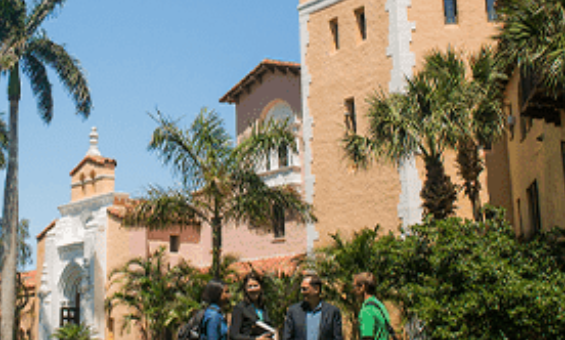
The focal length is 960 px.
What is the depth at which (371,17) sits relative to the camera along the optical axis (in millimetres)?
36034

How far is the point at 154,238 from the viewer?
43138 millimetres

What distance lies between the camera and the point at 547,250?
778 inches

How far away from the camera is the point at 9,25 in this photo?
133 feet

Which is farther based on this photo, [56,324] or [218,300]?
[56,324]

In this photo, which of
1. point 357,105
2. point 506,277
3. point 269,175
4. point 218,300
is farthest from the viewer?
point 269,175

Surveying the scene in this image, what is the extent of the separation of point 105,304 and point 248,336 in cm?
3233

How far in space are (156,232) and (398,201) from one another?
13.1 metres

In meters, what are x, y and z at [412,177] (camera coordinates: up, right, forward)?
(-0.21, 4.47, 34.14)

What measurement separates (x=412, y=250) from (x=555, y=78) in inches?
169

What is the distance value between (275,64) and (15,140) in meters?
12.6

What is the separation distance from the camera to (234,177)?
28.6m

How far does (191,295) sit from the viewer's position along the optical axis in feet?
104

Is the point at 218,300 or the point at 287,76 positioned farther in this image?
the point at 287,76

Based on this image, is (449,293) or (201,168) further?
(201,168)

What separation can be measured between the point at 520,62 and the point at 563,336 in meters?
5.48

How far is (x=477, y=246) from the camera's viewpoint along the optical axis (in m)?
18.3

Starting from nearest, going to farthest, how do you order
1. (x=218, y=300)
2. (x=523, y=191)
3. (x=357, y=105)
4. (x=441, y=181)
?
(x=218, y=300) < (x=441, y=181) < (x=523, y=191) < (x=357, y=105)

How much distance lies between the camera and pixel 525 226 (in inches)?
1190

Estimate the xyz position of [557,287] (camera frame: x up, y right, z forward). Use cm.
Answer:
(-201, 474, 1746)

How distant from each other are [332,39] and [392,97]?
40.9 feet

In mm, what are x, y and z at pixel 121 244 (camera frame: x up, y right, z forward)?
(-3335, -7193, 42760)

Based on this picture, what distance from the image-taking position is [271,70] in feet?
149
